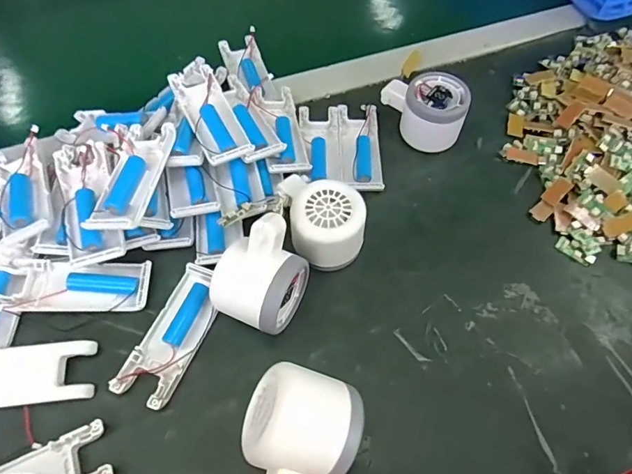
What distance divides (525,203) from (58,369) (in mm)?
398

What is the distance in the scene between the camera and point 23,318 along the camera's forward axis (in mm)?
355

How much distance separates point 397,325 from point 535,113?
0.922ft

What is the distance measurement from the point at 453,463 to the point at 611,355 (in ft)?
0.497

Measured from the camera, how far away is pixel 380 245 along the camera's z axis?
1.268 feet

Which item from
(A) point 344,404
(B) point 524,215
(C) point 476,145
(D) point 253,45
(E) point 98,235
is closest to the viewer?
(A) point 344,404

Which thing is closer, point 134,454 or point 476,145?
point 134,454

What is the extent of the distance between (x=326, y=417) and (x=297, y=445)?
0.021 m

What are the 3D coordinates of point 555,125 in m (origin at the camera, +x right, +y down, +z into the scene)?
(0.244, -0.113, 0.445)

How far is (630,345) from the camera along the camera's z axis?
13.20 inches

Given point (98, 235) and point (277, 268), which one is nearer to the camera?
point (277, 268)

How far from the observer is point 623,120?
16.59 inches

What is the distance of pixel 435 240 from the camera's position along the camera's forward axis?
38.8 centimetres

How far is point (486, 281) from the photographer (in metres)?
0.367

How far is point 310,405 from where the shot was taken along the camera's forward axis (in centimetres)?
25.2

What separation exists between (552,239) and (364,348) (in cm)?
19.4

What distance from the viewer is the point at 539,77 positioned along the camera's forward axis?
476 millimetres

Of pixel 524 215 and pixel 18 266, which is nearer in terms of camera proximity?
pixel 18 266

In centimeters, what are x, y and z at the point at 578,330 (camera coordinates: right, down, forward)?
(20.6, 7.3, 34.3)

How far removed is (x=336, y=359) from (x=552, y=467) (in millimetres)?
161

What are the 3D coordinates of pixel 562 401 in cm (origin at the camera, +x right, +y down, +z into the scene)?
(17.7, 11.8, 31.5)

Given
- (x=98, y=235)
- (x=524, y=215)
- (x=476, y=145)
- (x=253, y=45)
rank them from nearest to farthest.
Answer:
(x=98, y=235) < (x=524, y=215) < (x=476, y=145) < (x=253, y=45)

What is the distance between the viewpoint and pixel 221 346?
33.9 centimetres
